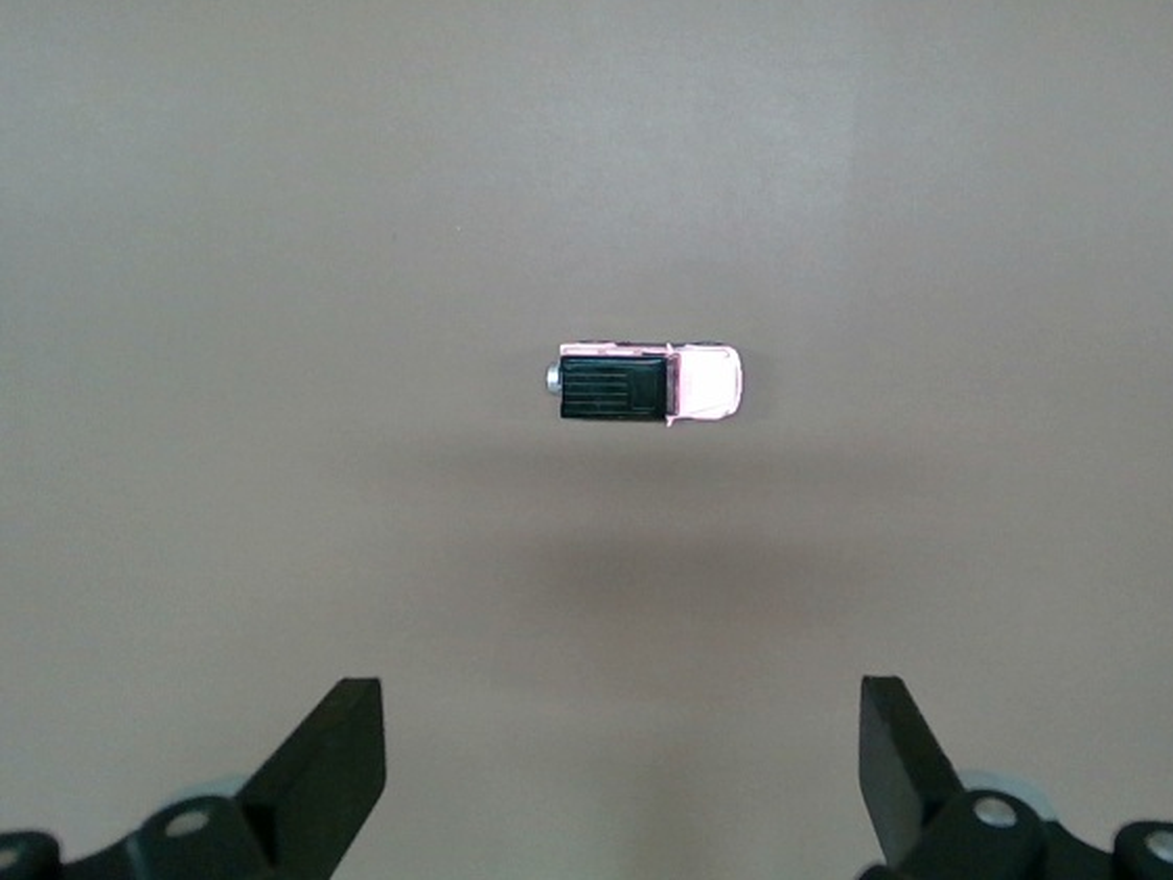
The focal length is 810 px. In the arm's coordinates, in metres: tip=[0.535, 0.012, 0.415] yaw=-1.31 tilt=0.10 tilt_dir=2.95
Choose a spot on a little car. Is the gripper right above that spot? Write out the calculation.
Little car: pixel (672, 383)
Spot straight below the gripper: (684, 379)
Offset right in the picture ≈ -0.008 m
Offset up in the picture ≈ -0.002 m
Picture right, in the arm's axes = (cos(yaw), sin(yaw)) = (cos(-1.31), sin(-1.31)) = (0.258, -0.966)
Picture up, in the arm's axes = (-sin(yaw), cos(yaw)) = (0.966, 0.258)
Move = offset right · picture right + offset up · picture up = -0.008 · (0.258, -0.966) + (-0.002) · (0.966, 0.258) = (-0.004, 0.007) m
New position = tip + move = (0.535, 0.012) + (-0.004, 0.007) = (0.531, 0.019) m
Length of the move = √((-0.004)² + 0.007²) = 0.008 m
Lined up (within 0.02 m)? 0.008 < 0.02, so yes
